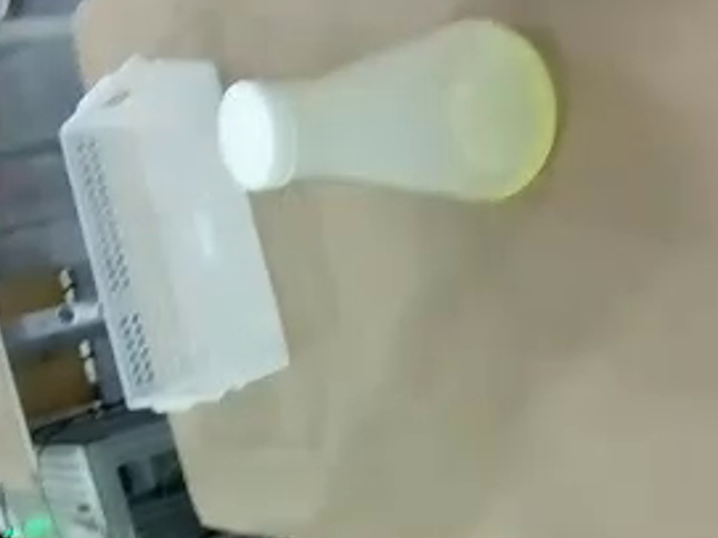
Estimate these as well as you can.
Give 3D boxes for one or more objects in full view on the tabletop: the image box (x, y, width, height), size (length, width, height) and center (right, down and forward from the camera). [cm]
translucent plastic bottle: [217, 19, 339, 182]; [7.9, 6.6, 17.0]; [3.0, -7.3, 48.3] cm

